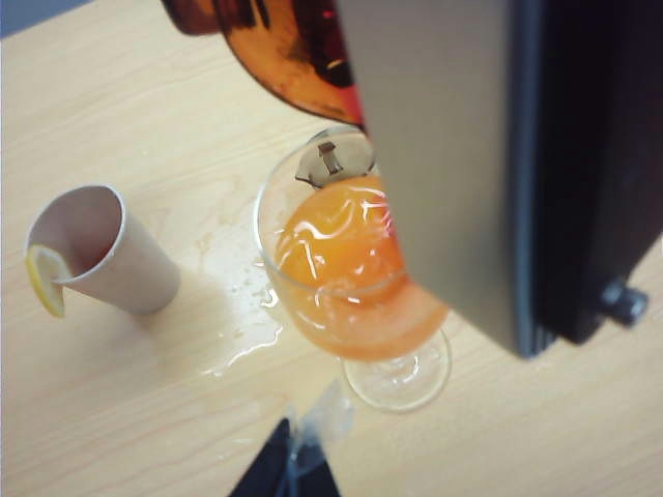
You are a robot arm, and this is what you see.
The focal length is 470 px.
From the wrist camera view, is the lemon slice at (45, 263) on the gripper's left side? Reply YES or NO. YES
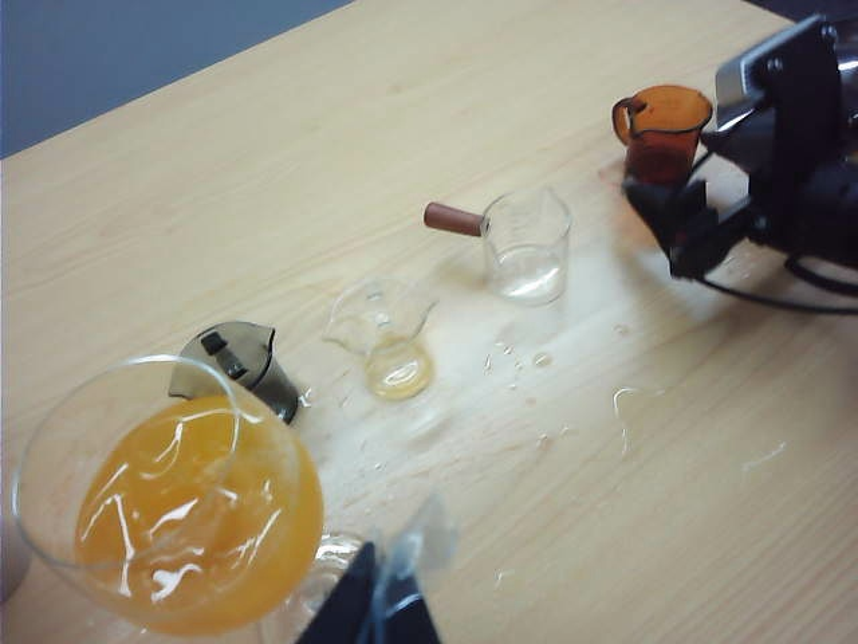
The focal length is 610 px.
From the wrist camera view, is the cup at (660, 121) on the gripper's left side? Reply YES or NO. NO
